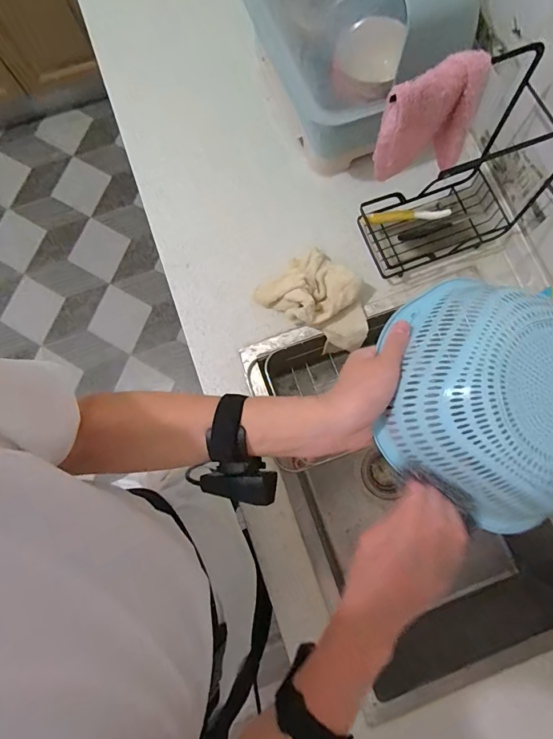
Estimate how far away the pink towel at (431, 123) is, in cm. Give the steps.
Opposite edges: (488, 54), (375, 178)
True span ≈ 22.1 cm
Apparent span = √((488 − 375)² + (178 − 54)²) = 168 px
Focal length ≈ 410 px
Depth = focal length × true span ÷ apparent span = 410 × 22.1 ÷ 168 = 53.9 cm
